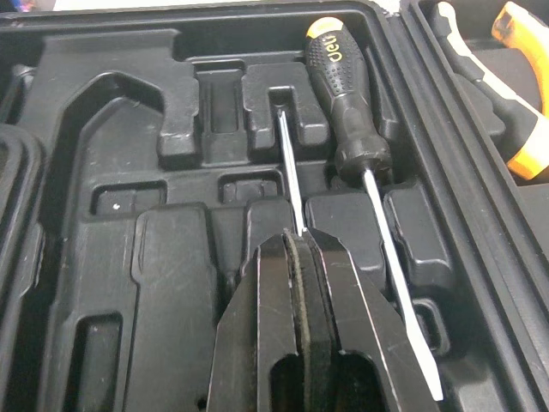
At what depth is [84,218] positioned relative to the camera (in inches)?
4.80

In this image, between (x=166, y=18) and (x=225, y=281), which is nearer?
(x=225, y=281)

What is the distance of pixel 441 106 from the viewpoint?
0.127 m

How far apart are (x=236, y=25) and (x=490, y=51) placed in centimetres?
11.5

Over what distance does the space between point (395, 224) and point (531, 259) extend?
0.126ft

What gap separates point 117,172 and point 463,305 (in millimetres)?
129

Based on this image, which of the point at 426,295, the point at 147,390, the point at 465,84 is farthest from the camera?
the point at 465,84

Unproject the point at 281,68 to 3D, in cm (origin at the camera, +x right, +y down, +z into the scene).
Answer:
(0.4, -6.0, 14.5)

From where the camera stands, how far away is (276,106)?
143 millimetres

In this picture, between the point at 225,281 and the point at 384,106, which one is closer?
the point at 225,281

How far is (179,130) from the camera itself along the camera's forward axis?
0.422ft

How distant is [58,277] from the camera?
11.0cm

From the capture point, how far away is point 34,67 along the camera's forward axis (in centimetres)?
16.1

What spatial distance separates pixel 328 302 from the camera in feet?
0.218

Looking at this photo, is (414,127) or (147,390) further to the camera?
(414,127)

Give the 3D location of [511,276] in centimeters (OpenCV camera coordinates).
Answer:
(6.9, 1.9, 9.5)

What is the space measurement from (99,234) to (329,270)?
0.087 meters

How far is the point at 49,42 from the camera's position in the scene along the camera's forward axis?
15.2cm

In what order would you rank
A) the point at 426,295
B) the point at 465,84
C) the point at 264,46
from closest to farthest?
the point at 426,295
the point at 465,84
the point at 264,46

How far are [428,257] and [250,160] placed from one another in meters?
0.073

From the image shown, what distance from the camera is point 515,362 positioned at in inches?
3.38

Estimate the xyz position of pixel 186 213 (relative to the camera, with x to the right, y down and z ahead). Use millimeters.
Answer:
(-28, 2, 111)

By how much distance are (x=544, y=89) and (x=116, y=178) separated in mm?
176
